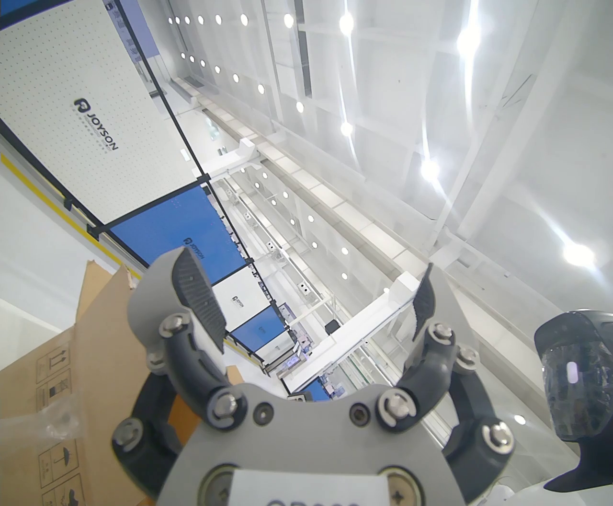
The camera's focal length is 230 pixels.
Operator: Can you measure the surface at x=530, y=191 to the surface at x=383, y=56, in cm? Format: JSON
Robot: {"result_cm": 355.6}
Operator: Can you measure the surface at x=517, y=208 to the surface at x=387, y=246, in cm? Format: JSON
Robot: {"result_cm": 298.9}
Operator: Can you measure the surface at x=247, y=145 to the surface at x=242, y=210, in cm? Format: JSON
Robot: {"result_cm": 244.8}
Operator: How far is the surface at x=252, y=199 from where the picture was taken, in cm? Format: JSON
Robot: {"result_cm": 967.7}
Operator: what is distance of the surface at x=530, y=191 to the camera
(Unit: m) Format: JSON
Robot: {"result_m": 3.446}
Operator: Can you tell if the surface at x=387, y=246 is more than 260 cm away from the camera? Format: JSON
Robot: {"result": true}
